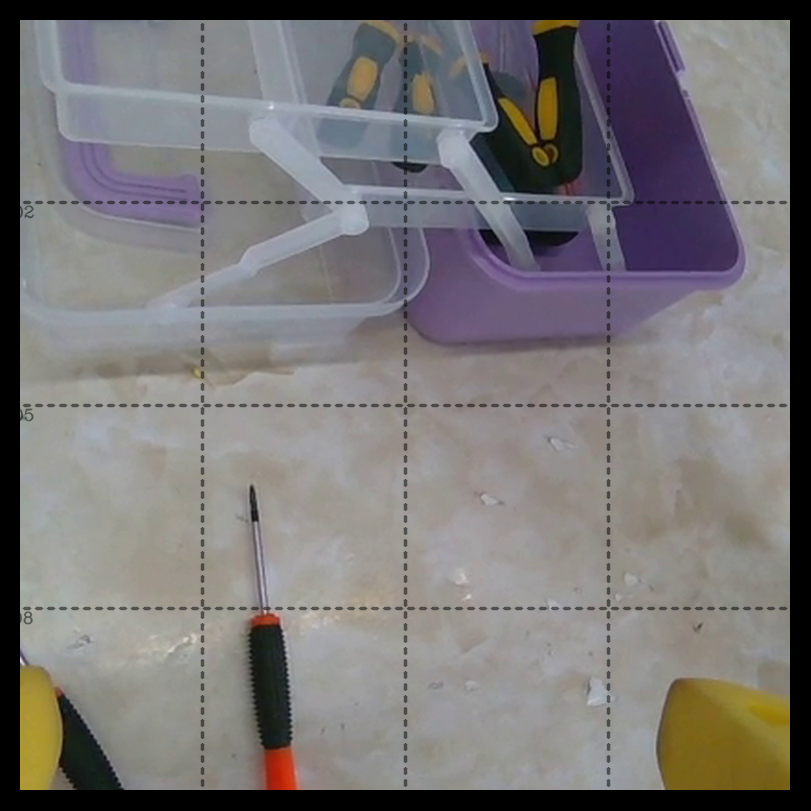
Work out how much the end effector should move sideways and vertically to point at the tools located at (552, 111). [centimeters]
right 7.4 centimeters, up 6.7 centimeters
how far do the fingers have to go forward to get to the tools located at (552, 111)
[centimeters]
24.2 centimeters
